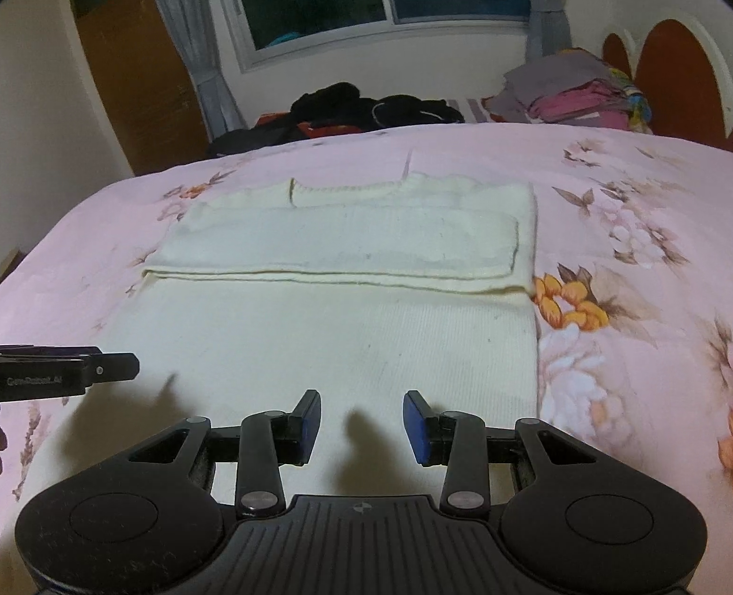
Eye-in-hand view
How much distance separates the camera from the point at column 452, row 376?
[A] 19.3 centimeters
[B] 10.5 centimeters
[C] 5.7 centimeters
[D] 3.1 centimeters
A
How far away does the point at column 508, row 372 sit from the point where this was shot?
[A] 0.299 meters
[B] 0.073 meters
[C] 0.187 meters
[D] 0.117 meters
C
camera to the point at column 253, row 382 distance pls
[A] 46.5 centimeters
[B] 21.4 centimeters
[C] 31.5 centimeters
B
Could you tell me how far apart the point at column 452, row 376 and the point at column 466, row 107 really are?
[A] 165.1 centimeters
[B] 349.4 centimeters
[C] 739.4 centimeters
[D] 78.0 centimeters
A
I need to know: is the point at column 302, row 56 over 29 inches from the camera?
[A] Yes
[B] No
A
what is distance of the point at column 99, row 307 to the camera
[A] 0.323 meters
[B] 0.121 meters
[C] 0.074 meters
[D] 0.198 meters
A
